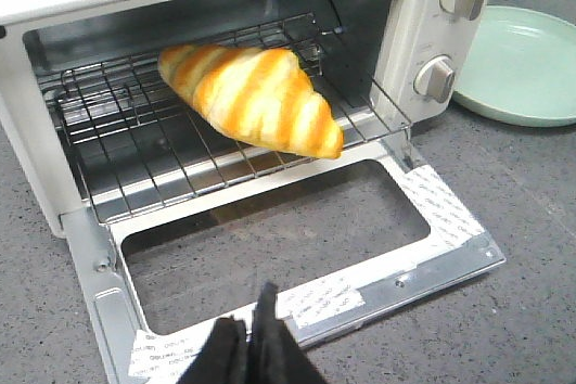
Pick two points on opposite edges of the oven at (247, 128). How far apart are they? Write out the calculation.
Real size ≈ 35.4 cm
Endpoints: (42, 209), (470, 42)
Size in the image = √((470 - 42)² + (209 - 42)²) = 459 px
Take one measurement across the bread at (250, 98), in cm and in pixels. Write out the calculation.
Real size ≈ 6.3 cm
Endpoints: (242, 139), (261, 50)
Size in the image = √((261 - 242)² + (139 - 50)²) = 91 px
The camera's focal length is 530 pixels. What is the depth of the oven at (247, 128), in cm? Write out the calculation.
Distance = focal length · real size / size in the image = 530 · 35.4 / 459 = 40.9 cm
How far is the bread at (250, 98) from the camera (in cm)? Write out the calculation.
Distance = focal length · real size / size in the image = 530 · 6.3 / 91 = 36.7 cm
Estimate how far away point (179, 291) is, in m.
0.404
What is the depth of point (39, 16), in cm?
27.3
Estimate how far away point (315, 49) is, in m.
0.515
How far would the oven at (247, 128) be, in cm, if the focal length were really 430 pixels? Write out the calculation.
Distance = focal length · real size / size in the image = 430 · 35.4 / 459 = 33.2 cm
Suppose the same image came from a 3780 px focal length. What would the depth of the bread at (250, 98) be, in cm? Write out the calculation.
Distance = focal length · real size / size in the image = 3780 · 6.3 / 91 = 261.7 cm
